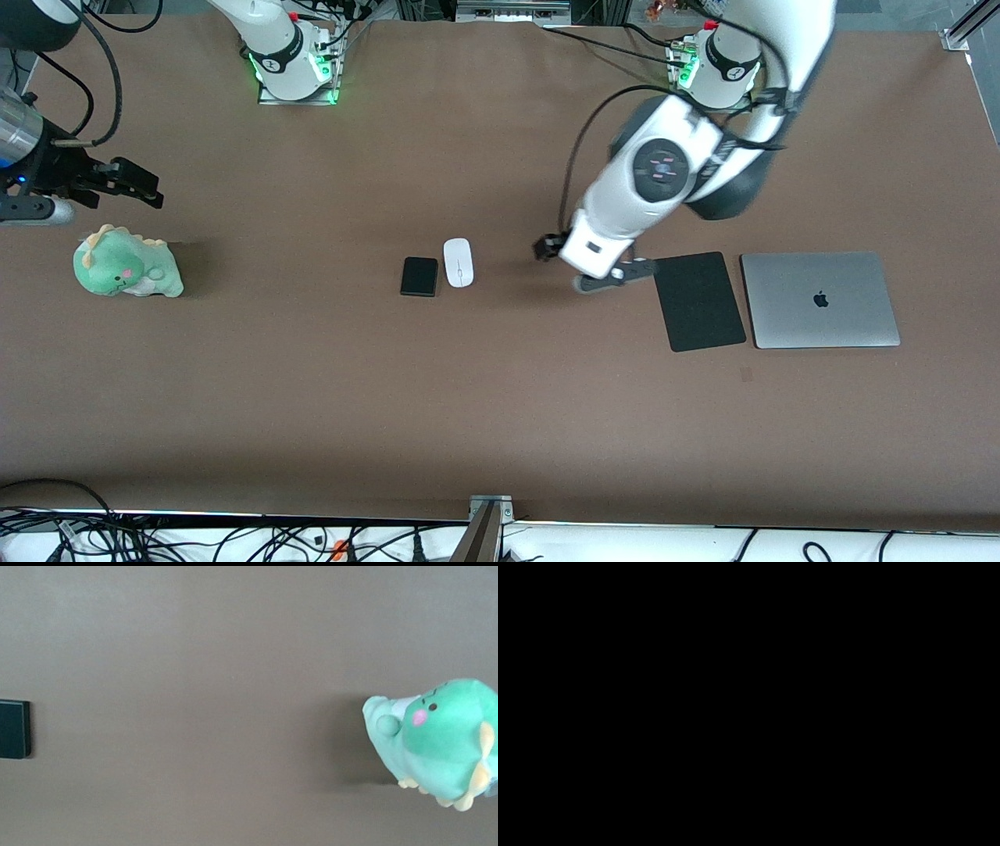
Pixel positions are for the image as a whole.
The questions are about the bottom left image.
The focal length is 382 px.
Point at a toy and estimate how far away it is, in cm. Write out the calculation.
Position in the image: (444, 739)
Endpoints: (432, 688), (457, 810)
Span in the image = sqrt((457 - 432)^2 + (810 - 688)^2) = 125 px
Physical span ≈ 12.7 cm
Distance = focal length * physical span / span in the image = 382 * 12.7 / 125 = 38.8 cm
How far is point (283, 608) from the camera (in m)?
0.510
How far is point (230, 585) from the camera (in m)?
0.507
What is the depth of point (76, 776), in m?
0.565
